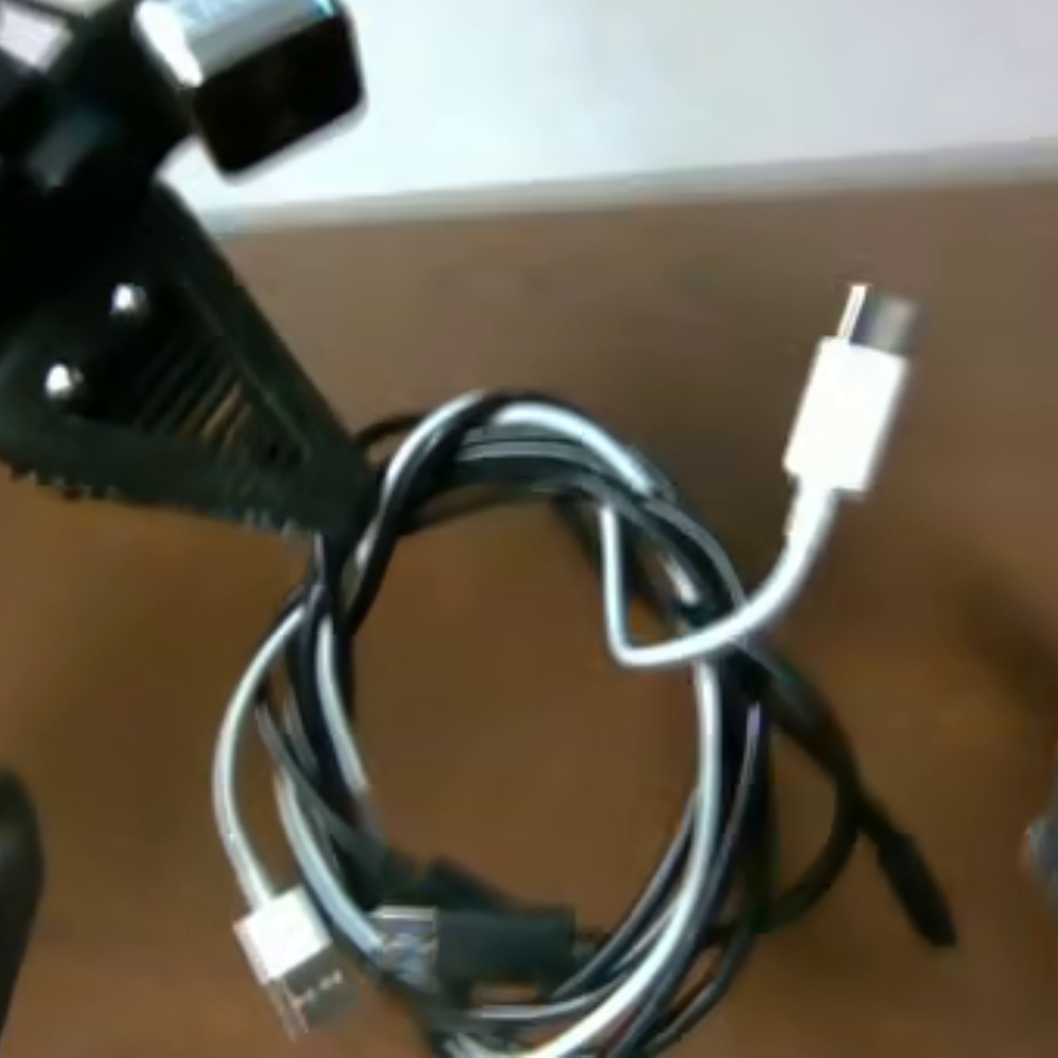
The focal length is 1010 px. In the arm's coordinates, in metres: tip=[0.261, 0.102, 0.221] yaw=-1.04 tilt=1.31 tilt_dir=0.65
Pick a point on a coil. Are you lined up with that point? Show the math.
Coil: pixel (505, 714)
Spot straight below the gripper: below the image
Offset right in the image ≈ -0.103 m
Offset up in the image ≈ 0.196 m
Image right, in the arm's axes = (cos(yaw), sin(yaw)) = (cos(-1.04), sin(-1.04)) = (0.506, -0.862)
Image up, in the arm's axes = (-sin(yaw), cos(yaw)) = (0.862, 0.506)
Move = offset right × image right + offset up × image up = -0.103 × (0.506, -0.862) + 0.196 × (0.862, 0.506) = (0.117, 0.188) m
Goal = tip + move = (0.261, 0.102) + (0.117, 0.188) = (0.378, 0.290) m
Length of the move = √(0.117² + 0.188²) = 0.221 m
Lined up (within 0.02 m)? 0.221 ≥ 0.02, so no
